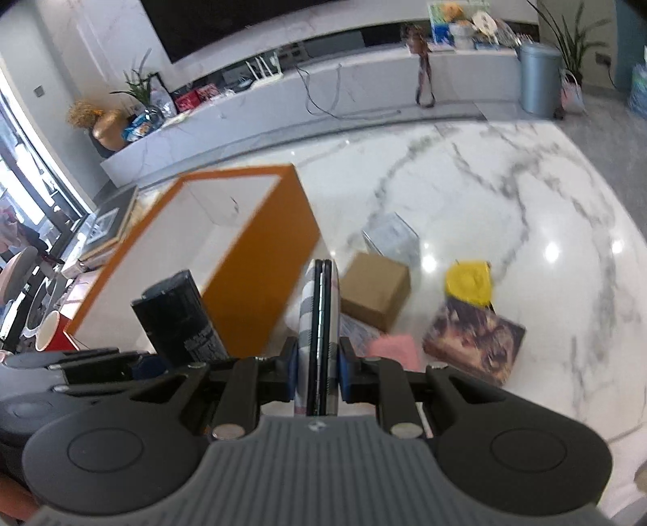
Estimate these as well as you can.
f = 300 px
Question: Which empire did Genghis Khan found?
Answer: Genghis Khan founded the Mongol Empire.

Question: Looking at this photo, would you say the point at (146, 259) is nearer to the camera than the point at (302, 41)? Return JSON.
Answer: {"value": true}

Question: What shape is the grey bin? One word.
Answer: Cylindrical

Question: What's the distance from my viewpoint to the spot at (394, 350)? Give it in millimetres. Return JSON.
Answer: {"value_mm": 233}

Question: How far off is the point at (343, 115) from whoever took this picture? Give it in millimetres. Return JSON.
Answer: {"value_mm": 1551}

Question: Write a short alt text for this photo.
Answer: A black gripper with its fingers together points at a marble table holding an open orange and white box and several small items.

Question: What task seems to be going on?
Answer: A gripper seems to be handling small objects on a marble table, perhaps to put them in an open box.

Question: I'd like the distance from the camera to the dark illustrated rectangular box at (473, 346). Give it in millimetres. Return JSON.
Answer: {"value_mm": 232}

